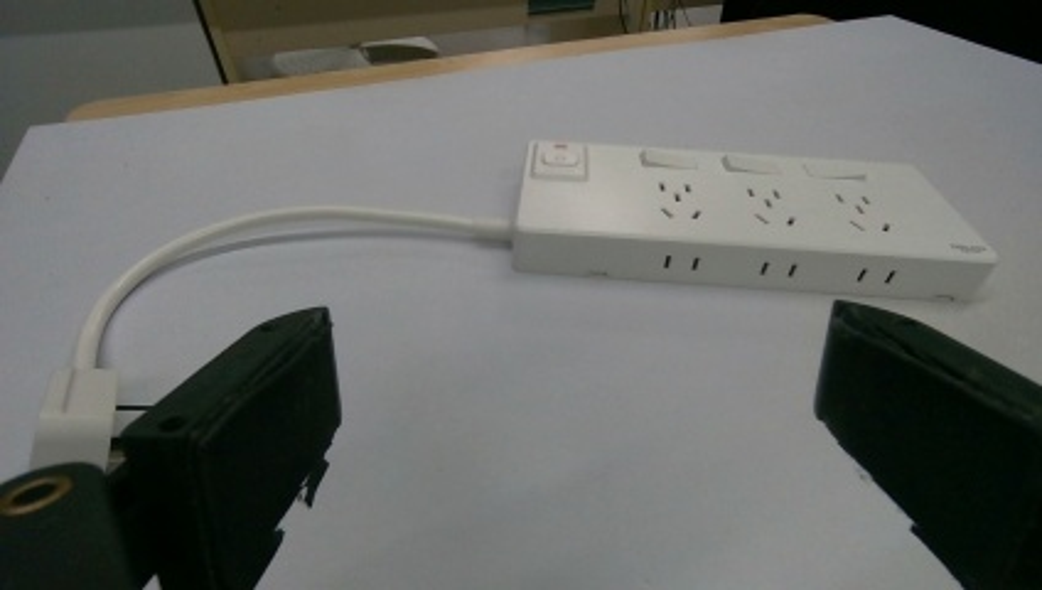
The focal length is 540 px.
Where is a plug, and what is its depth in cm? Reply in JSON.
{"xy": [77, 414], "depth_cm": 14.6}
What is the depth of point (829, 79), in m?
0.444
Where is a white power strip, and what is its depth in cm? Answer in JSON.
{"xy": [645, 215], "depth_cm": 24.7}
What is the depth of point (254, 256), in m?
0.255
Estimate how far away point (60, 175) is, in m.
0.304
